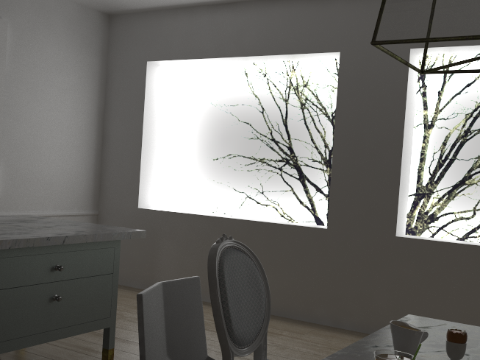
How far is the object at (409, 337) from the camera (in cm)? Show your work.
Endpoints: (390, 321), (428, 336)
Actual span: about 11.2 cm
Span in the image = sqrt((428 - 390)^2 + (336 - 321)^2) = 41 px
Focal length: about 650 px
Depth = focal length * actual span / span in the image = 650 * 11.2 / 41 = 177.6 cm
